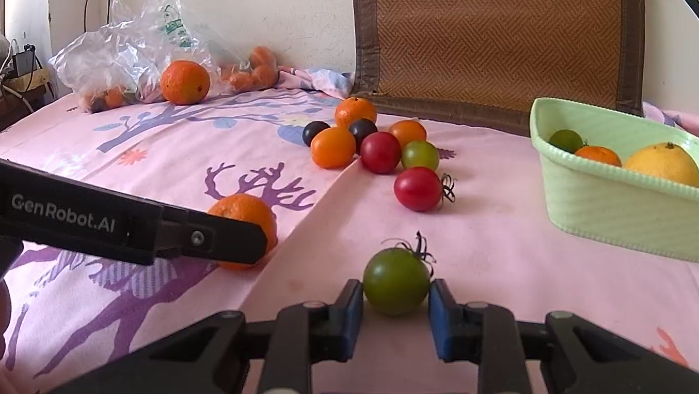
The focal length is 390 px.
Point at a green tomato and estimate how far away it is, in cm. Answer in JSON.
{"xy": [395, 282], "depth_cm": 13.9}
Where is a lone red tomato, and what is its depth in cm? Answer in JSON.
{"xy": [417, 188], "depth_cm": 22.7}
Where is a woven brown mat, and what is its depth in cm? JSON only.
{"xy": [496, 0], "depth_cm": 42.0}
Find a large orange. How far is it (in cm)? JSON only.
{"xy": [184, 83], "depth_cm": 43.1}
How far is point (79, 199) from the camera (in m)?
0.078
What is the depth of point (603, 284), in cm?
17.7
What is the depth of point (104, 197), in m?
0.084
